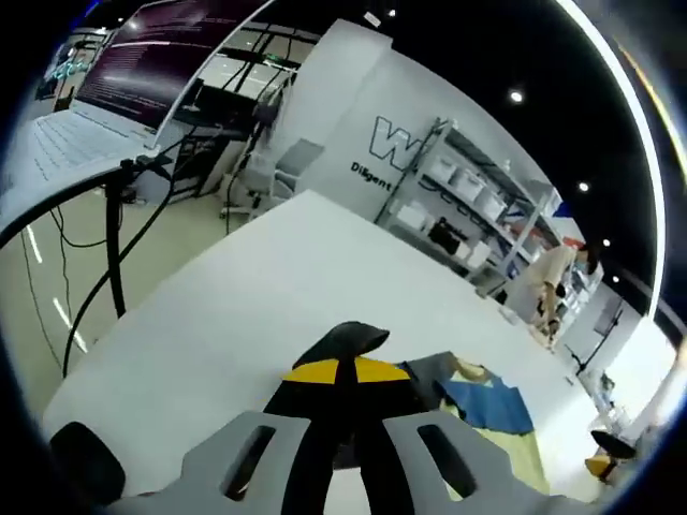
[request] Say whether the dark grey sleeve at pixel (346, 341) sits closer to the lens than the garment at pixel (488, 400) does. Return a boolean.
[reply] true
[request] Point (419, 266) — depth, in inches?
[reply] 33.7 in
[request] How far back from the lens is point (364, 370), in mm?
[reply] 89 mm
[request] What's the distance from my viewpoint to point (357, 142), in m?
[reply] 2.376 m
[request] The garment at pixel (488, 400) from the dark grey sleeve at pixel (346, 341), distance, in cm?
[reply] 39.6 cm
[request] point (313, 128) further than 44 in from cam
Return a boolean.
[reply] true
